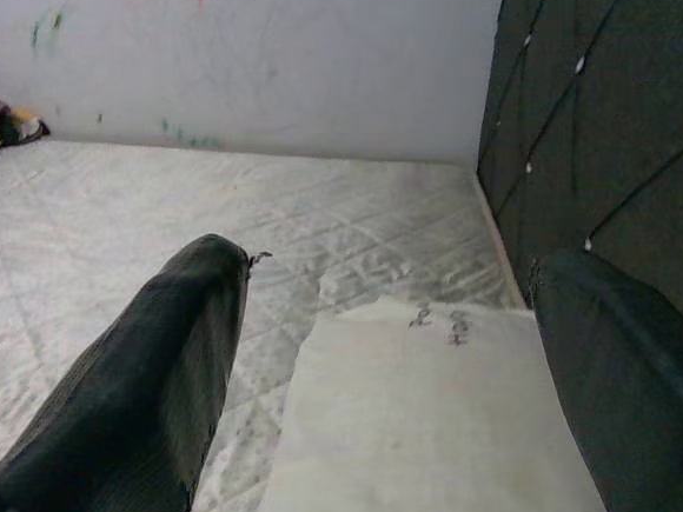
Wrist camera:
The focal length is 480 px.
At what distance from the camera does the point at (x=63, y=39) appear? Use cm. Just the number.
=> 122.7
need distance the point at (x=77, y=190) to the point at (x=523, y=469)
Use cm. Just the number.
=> 106.8
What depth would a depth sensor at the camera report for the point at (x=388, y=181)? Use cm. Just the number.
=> 112.7
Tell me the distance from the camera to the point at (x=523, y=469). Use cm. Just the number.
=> 34.1
